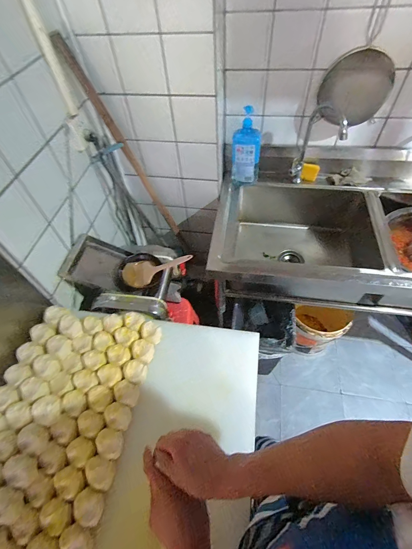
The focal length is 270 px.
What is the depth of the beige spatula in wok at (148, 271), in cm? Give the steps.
Edges: (123, 267), (192, 258)
Real size ≈ 23.0 cm
Apparent size = √((192 - 123)² + (267 - 258)²) = 70 px
Depth = focal length × real size / apparent size = 270 × 23.0 / 70 = 88.7 cm
